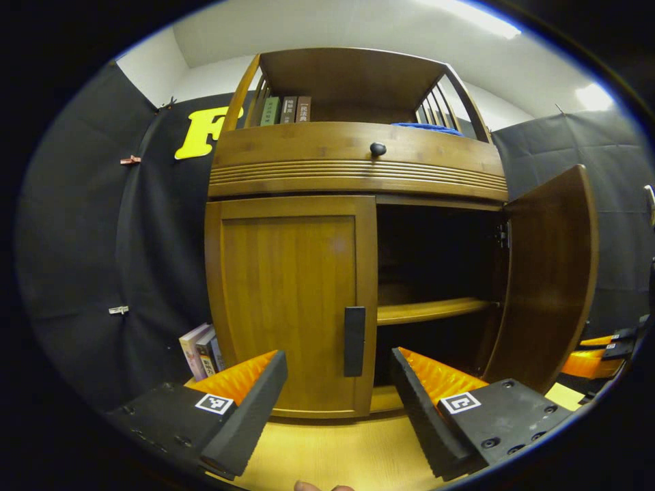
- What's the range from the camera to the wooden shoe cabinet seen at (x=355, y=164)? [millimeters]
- approximately 333 mm
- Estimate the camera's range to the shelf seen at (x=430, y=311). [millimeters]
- approximately 347 mm
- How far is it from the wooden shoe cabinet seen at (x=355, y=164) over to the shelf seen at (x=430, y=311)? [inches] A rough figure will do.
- approximately 13 in
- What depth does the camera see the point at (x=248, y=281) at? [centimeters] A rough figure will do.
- approximately 33 cm
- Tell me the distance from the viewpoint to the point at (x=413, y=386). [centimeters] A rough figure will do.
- approximately 8 cm
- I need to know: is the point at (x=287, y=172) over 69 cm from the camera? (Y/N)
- N
